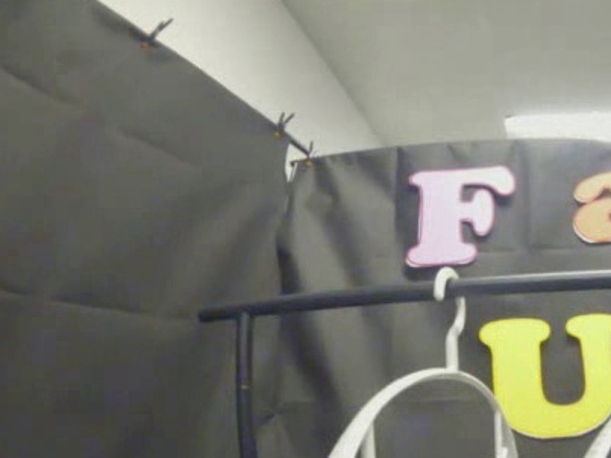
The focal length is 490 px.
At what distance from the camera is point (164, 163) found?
1.12m

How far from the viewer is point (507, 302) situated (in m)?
1.05

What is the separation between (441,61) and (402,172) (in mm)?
1408

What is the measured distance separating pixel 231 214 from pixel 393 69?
170.8cm

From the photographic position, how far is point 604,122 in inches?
99.86

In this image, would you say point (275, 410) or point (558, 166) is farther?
point (558, 166)

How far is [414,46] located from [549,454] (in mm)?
2257

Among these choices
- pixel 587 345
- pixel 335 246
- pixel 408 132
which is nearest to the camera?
pixel 587 345

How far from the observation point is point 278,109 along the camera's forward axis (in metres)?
1.89

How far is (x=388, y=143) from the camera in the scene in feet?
10.42

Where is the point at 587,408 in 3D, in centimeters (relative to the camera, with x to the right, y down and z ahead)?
(58.7, 43.0, 83.0)

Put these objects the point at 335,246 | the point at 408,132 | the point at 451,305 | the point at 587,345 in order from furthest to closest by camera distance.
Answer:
the point at 408,132 > the point at 335,246 > the point at 451,305 > the point at 587,345

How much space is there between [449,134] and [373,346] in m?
2.29

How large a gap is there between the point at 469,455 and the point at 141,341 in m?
0.72

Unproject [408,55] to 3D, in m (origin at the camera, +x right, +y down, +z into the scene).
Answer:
(0.426, -1.056, 2.438)

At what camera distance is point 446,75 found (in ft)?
8.30

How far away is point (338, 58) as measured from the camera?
2515mm

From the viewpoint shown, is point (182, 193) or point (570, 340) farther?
point (182, 193)

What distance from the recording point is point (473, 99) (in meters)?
2.67

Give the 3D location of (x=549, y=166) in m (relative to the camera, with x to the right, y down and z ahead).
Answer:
(0.648, -0.223, 1.227)

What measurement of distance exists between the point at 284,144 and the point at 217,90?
326 millimetres

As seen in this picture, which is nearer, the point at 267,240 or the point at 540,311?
the point at 540,311

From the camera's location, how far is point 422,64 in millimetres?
2488
